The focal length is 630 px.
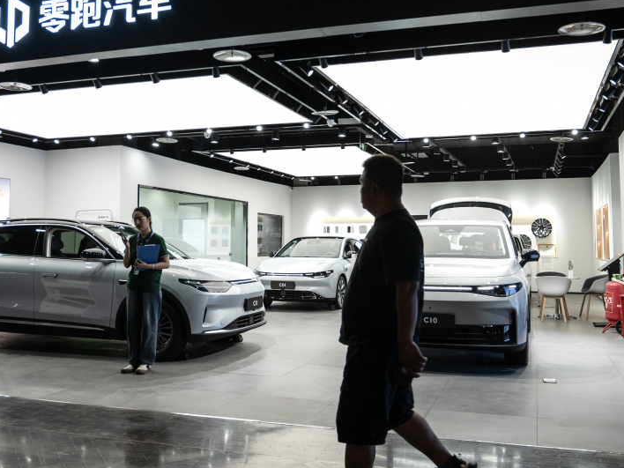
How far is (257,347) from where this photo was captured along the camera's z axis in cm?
799

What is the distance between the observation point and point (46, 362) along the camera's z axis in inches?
279

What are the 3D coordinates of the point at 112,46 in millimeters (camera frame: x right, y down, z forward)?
(-1715, -1617, 5347)

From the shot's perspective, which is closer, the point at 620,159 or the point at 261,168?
the point at 620,159

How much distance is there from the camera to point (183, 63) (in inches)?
271

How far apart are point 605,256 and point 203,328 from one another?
9360 millimetres

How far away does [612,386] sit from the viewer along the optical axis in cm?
586

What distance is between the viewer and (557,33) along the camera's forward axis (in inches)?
213

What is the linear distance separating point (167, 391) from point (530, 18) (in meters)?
4.58

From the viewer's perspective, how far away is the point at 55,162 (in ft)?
41.9

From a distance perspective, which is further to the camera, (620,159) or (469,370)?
(620,159)

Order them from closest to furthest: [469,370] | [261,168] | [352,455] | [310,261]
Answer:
[352,455], [469,370], [310,261], [261,168]

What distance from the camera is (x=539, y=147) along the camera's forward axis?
48.7 feet

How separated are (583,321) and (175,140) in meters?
7.98

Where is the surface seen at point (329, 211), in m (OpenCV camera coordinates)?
(0.55, -0.77, 20.56)

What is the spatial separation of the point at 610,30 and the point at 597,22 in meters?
0.31

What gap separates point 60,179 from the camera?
1266 centimetres

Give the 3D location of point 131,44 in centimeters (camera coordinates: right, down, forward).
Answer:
(-154, -162, 530)

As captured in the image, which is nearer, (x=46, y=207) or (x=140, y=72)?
(x=140, y=72)

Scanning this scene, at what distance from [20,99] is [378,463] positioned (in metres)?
6.83

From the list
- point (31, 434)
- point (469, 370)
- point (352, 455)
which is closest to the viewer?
point (352, 455)

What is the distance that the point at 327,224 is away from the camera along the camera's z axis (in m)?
20.6

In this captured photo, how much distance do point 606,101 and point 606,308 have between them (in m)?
3.11
